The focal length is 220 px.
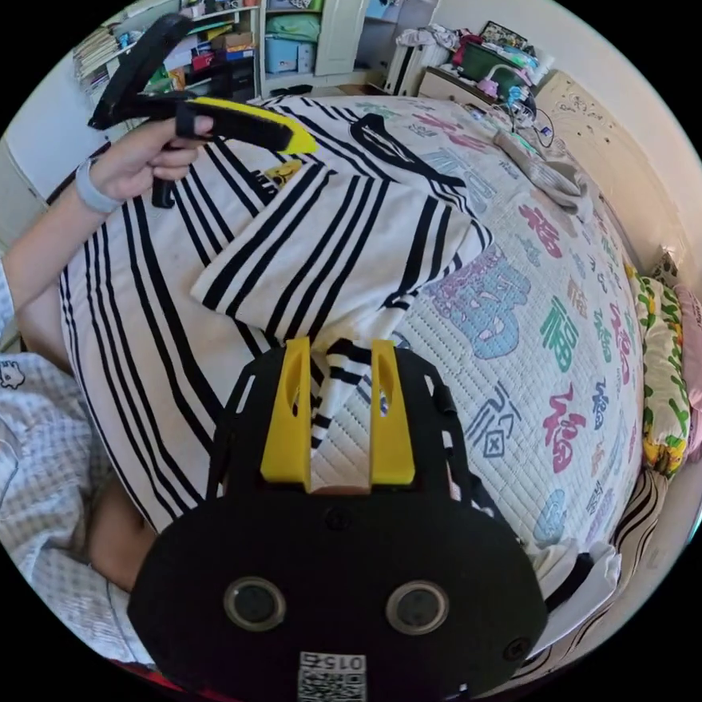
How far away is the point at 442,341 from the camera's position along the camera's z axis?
0.197 meters

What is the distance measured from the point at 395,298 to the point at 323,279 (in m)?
0.065

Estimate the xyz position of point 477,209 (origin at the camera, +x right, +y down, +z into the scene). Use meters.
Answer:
(0.187, -0.203, 0.260)

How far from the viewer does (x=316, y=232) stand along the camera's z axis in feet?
0.642

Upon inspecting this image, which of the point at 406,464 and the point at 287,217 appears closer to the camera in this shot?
the point at 406,464

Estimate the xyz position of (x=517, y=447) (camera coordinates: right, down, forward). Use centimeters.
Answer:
(17.9, 10.3, 19.0)

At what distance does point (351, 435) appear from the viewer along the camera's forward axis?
172 mm

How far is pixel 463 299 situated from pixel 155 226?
1.132 ft

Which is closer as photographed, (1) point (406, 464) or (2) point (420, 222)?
(1) point (406, 464)

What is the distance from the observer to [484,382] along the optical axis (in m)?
0.196

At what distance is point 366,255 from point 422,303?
69 mm

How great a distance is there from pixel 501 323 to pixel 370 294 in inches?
5.97

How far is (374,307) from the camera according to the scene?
0.604 ft

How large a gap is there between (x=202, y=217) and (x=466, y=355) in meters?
0.306

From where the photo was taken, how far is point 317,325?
17.7 cm

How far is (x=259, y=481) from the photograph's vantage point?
57 mm

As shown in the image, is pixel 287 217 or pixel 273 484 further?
pixel 287 217

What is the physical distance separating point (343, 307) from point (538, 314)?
0.834ft

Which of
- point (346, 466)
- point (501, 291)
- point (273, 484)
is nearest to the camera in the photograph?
point (273, 484)

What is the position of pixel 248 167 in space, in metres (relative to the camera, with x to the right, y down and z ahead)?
(-0.126, -0.230, 0.207)

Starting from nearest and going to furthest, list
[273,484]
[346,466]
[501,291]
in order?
1. [273,484]
2. [346,466]
3. [501,291]

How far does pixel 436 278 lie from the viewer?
197mm

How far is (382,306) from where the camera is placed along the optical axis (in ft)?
0.613
